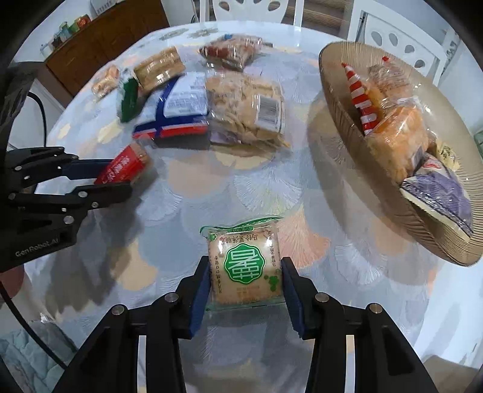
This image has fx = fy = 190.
[request] depth from camera for the red packet at column 131, row 161
[reply] Roughly 13.5 cm.
[request] Depth to the green label at column 244, row 264, please.
[reply] Approximately 10.5 cm.
[request] how far is it the green label at column 244, row 264 to the red packet at column 131, row 161
[reply] Estimated: 12.5 cm.
[request] How wide is the green label at column 244, row 264 where the fingers would close on it?
[reply] 2.3 cm or so.
